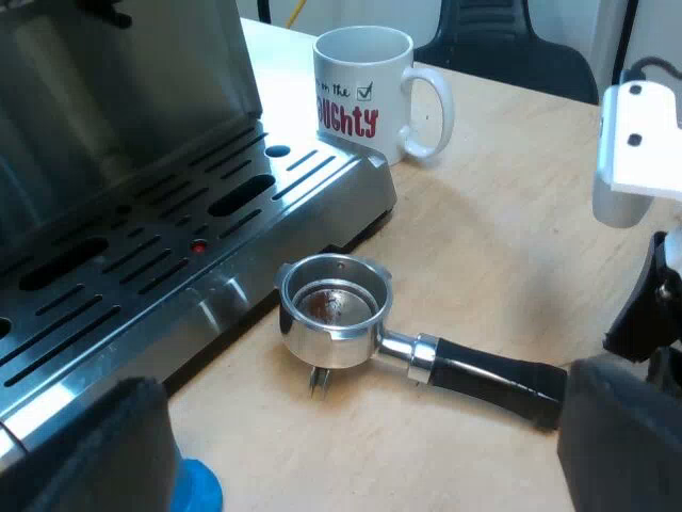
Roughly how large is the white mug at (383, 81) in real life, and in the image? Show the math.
Actual size ≈ 11.5 cm
Opposite edges: (379, 26), (389, 164)
Size in pixels = √((389 − 379)² + (164 − 26)²) = 138 px
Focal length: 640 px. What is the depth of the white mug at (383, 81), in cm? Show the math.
Depth = focal length × actual size / size in pixels = 640 × 11.5 / 138 = 53.3 cm
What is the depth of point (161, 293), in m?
0.352
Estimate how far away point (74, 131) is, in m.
0.397
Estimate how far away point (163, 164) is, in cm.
45.6
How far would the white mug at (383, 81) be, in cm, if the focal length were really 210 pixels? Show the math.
Depth = focal length × actual size / size in pixels = 210 × 11.5 / 138 = 17.5 cm
